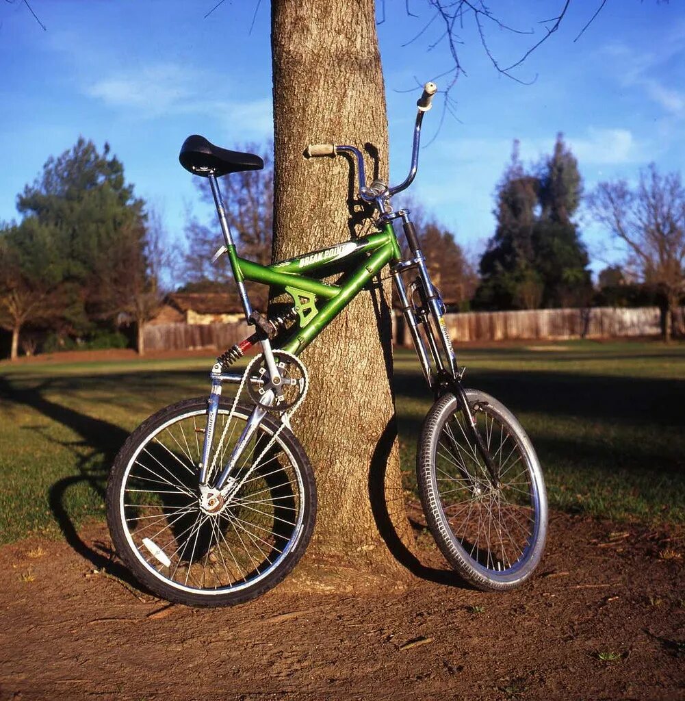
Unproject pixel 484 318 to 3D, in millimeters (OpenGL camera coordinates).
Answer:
(9656, 2159, -55125)

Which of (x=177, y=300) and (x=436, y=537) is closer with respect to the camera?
(x=436, y=537)

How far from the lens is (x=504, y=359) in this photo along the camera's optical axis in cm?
2917

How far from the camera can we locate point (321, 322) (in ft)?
11.8

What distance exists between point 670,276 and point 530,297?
13786 mm

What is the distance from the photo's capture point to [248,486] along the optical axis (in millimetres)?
3811

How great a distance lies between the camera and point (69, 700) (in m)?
2.50

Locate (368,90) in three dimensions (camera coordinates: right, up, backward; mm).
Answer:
(128, 1287, -4016)

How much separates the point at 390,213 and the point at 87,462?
4258mm

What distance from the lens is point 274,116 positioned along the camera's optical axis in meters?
4.09

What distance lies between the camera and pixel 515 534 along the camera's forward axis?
435cm

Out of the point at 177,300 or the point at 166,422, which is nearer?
the point at 166,422

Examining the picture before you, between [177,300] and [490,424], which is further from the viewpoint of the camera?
[177,300]

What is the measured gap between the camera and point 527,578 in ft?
12.0

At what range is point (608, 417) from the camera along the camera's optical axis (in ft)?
34.0

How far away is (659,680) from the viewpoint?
2584mm

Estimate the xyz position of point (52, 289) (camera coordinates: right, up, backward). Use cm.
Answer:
(-1809, 382, -5066)

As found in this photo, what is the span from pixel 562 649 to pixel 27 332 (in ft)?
176

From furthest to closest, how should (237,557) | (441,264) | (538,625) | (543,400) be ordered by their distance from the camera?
(441,264), (543,400), (237,557), (538,625)

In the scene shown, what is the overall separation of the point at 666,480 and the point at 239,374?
3848 millimetres

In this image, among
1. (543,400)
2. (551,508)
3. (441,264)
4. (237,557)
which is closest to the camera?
(237,557)

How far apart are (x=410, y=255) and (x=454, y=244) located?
197ft

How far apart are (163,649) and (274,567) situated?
0.57 metres
